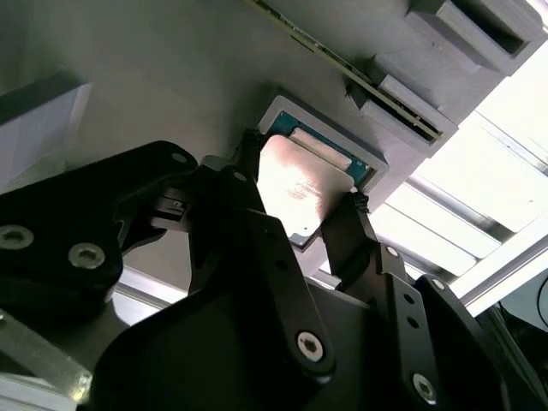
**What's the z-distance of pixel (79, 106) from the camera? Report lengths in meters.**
0.144 m

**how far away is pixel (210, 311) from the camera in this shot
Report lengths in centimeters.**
6.9 cm

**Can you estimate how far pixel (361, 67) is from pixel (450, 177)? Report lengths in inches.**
3.0 in

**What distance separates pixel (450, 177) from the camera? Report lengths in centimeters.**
16.8 cm

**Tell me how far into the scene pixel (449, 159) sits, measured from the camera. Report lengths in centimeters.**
16.3 cm

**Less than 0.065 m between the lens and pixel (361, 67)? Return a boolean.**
false

